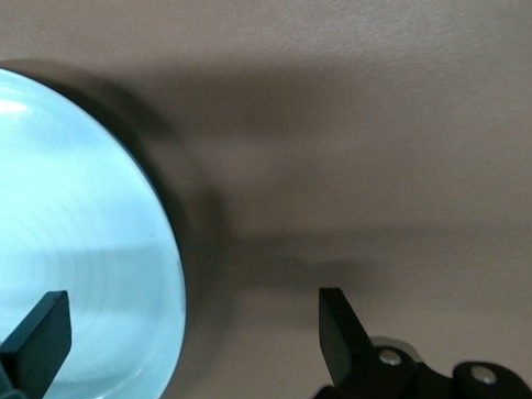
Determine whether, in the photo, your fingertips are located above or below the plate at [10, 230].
below
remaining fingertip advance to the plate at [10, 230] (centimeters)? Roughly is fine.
4cm
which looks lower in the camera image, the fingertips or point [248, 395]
point [248, 395]
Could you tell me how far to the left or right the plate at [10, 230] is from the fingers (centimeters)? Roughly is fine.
9cm left
